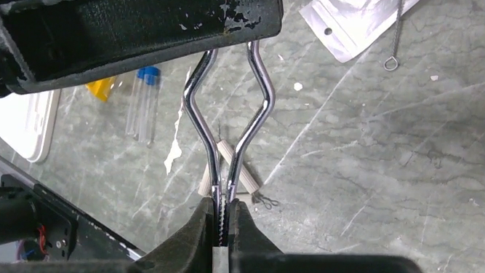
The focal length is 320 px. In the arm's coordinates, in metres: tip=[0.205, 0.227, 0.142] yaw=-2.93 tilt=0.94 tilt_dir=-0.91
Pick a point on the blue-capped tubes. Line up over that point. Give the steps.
Blue-capped tubes: at (143, 97)
Spot straight below the gripper: (314, 183)
Error right in the image ≈ -0.194 m
Error up in the image ≈ 0.087 m
Image right, in the arm's axes = (cos(yaw), sin(yaw)) = (cos(-2.93), sin(-2.93)) = (-0.978, -0.210)
Image up, in the arm's axes = (-sin(yaw), cos(yaw)) = (0.210, -0.978)
Move = error right · image right + error up · image up = -0.194 · (-0.978, -0.210) + 0.087 · (0.210, -0.978) = (0.208, -0.044) m
Target = tip + move = (0.205, 0.227) + (0.208, -0.044) = (0.413, 0.183) m
Length of the move = √(0.208² + (-0.044)²) = 0.213 m
Lined up already (within 0.02 m)? 0.213 ≥ 0.02, so no
